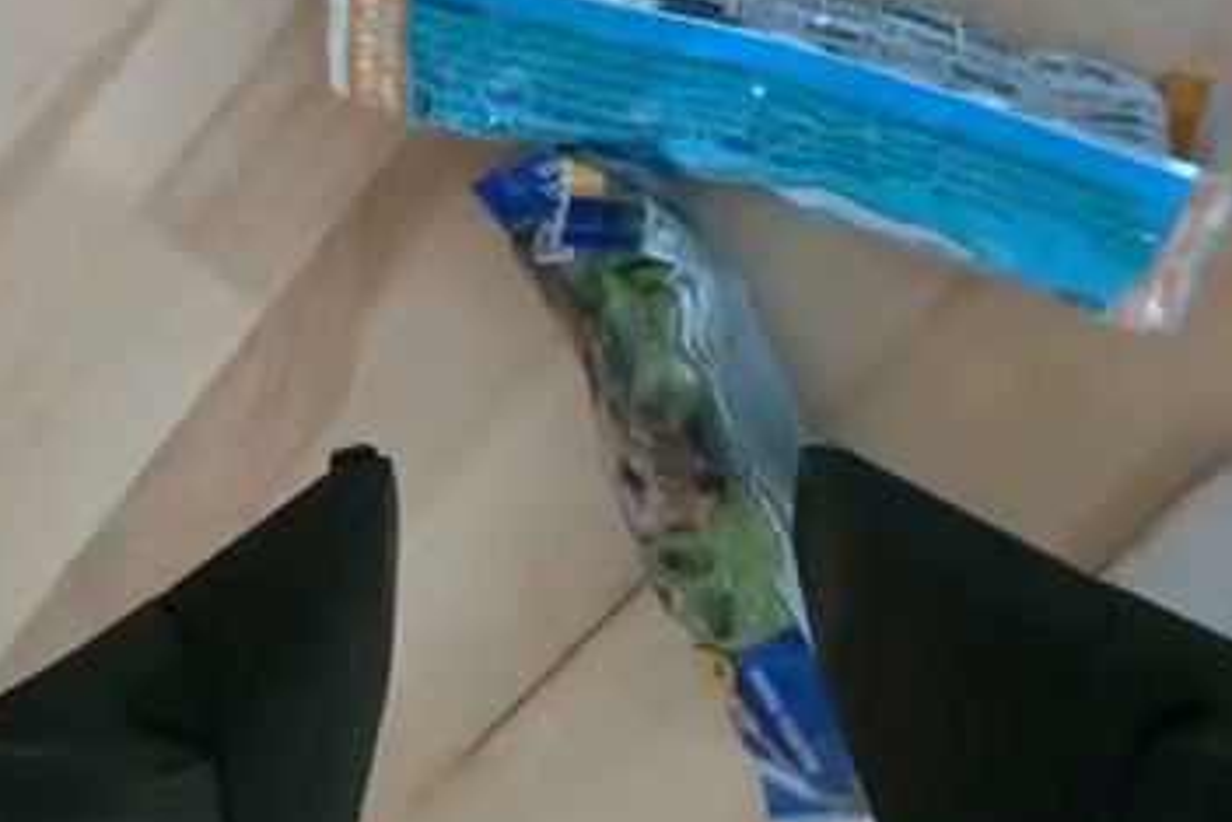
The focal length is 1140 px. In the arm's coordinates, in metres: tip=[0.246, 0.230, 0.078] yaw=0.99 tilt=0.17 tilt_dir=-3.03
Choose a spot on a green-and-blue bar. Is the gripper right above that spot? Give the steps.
Green-and-blue bar: pixel (687, 445)
Where the gripper would land: (630, 347)
Error right in the picture ~ 0.009 m
Error up in the picture ~ -0.016 m
Picture right, in the arm's axes = (cos(yaw), sin(yaw)) = (cos(0.99), sin(0.99)) = (0.549, 0.836)
Picture up, in the arm's axes = (-sin(yaw), cos(yaw)) = (-0.836, 0.549)
Move = error right * picture right + error up * picture up = 0.009 * (0.549, 0.836) + (-0.016) * (-0.836, 0.549) = (0.018, -0.001) m
Target = tip + move = (0.246, 0.230) + (0.018, -0.001) = (0.264, 0.229) m
Length of the move = sqrt(0.018**2 + (-0.001)**2) = 0.018 m
Lined up (within 0.02 m)? 0.018 < 0.02, so yes
